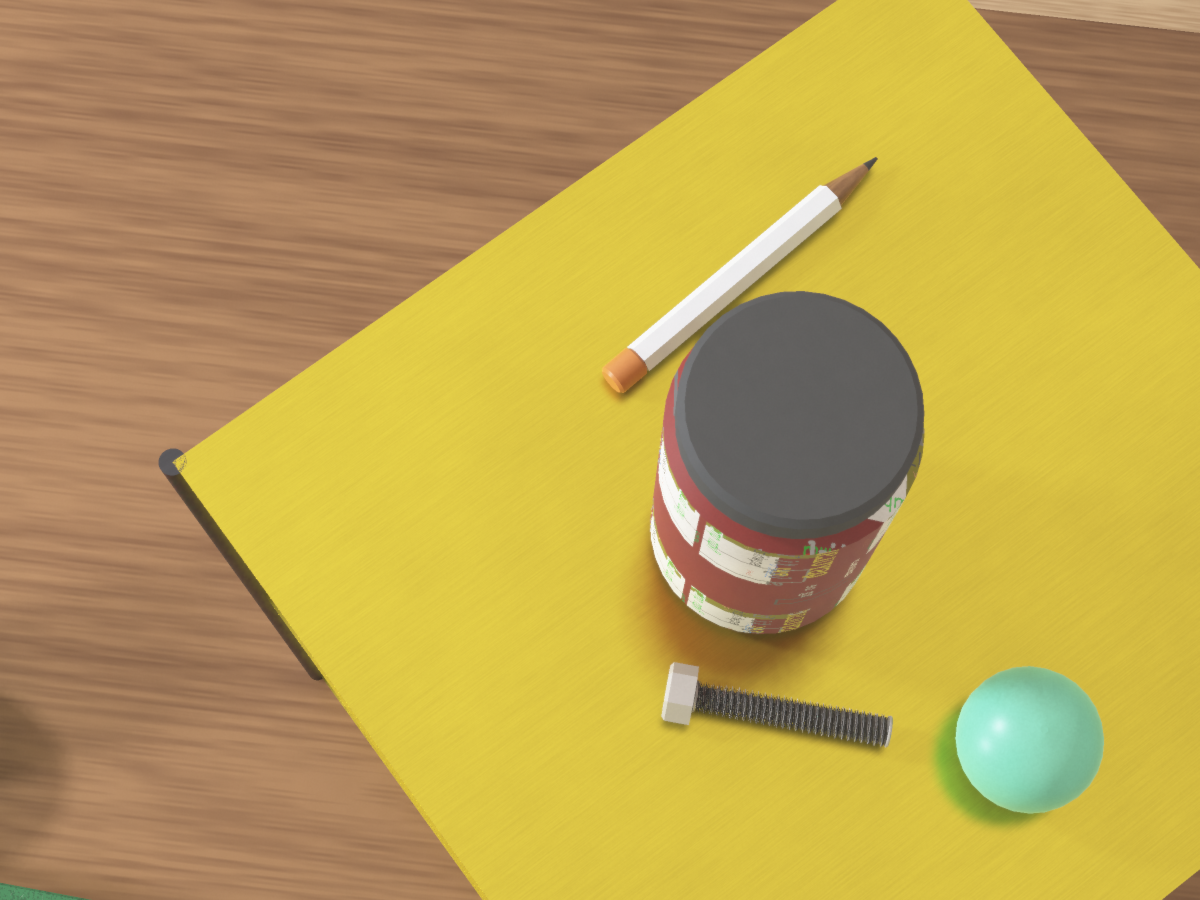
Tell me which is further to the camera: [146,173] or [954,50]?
[146,173]

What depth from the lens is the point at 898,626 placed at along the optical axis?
684mm

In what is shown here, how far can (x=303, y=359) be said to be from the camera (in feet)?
3.678

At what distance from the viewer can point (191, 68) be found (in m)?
1.162

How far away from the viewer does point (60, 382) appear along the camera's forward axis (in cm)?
111.7

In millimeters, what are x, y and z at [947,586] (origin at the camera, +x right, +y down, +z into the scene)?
(107, 42, 688)

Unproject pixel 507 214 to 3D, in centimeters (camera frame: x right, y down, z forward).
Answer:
(-4.7, -12.1, 114.2)

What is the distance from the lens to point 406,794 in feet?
3.465

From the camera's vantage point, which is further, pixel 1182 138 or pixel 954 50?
pixel 1182 138

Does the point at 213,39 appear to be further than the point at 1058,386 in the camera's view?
Yes

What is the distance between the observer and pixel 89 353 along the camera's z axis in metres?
1.121

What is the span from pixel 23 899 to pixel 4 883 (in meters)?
0.012

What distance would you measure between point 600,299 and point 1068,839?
22.1 centimetres

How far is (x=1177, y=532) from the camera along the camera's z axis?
693mm

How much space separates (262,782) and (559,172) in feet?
1.128

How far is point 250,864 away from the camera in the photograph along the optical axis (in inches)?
41.55

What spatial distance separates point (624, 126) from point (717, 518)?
0.614 meters
